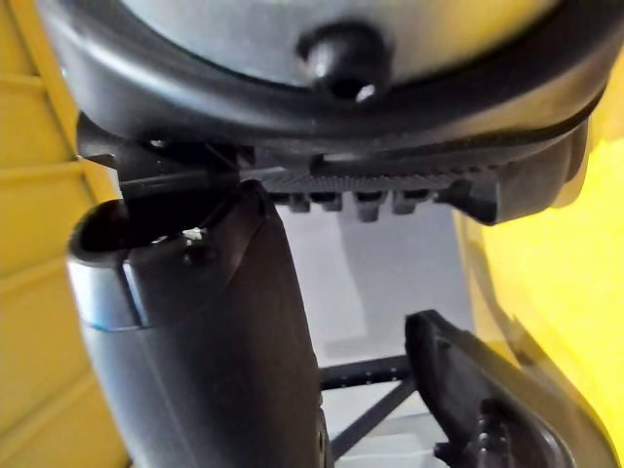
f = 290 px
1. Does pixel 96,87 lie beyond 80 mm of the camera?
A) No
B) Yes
A)
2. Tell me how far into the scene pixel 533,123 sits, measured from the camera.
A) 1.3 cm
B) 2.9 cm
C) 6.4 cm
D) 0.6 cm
C)
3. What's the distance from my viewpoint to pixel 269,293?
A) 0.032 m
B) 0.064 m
B)
